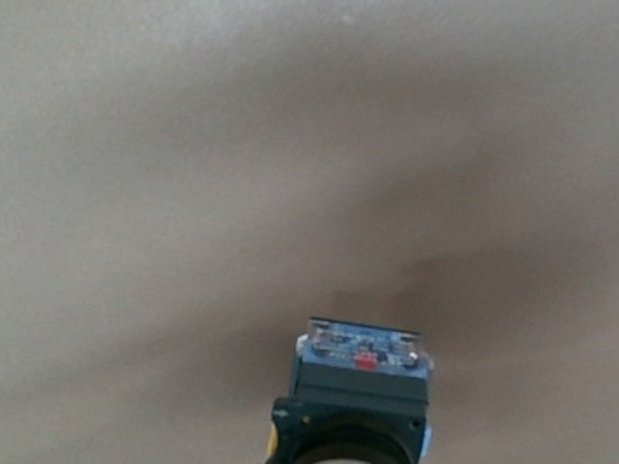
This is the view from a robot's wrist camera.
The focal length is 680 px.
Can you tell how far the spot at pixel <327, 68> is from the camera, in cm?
19.6cm
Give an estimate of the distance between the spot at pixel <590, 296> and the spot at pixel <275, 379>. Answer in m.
0.107m
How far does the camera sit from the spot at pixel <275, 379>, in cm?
22.5cm
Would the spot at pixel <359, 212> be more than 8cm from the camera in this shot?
yes
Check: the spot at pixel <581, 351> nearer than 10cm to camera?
no
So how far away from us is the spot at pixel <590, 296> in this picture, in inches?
8.2in
